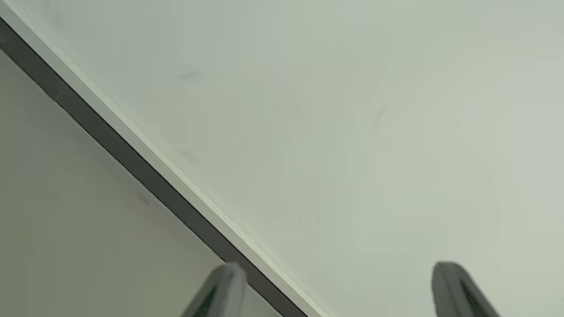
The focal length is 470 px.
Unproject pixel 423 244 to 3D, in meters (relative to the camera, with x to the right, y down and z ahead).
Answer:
(0.225, 0.135, 0.712)

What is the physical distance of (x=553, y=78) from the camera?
22.57 inches

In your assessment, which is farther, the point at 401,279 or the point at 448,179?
the point at 401,279

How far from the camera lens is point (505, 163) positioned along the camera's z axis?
0.63 metres

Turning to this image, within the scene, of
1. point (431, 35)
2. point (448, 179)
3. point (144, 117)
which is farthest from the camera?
point (144, 117)

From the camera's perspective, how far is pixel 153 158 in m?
0.75

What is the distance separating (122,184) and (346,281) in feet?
1.29

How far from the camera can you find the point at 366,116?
65.2 cm

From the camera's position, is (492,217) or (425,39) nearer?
(425,39)

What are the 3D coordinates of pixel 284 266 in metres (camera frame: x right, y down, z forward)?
(0.004, 0.188, 0.796)

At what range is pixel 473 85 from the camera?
23.66 inches

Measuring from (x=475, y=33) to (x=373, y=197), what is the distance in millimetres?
261

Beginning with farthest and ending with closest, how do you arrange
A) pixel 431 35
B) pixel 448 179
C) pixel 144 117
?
pixel 144 117
pixel 448 179
pixel 431 35

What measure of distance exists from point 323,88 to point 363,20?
0.327ft

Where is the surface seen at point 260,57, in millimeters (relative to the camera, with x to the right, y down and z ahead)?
(-26, -131, 655)

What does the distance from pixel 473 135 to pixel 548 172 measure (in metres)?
0.12

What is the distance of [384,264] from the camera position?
2.444 ft

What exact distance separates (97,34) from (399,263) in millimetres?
555

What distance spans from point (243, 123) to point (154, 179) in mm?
186

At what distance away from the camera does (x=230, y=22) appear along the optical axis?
64.6 cm

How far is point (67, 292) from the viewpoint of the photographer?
0.58 metres

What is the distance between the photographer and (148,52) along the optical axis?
0.69 metres

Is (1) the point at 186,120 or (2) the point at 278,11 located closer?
(2) the point at 278,11
